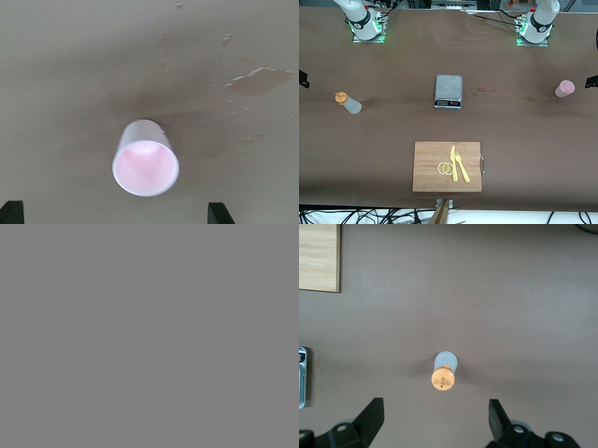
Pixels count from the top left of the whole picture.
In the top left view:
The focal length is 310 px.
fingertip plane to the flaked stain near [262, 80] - 26.0 cm
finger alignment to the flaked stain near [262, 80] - 17.9 cm right / 5.5 cm up
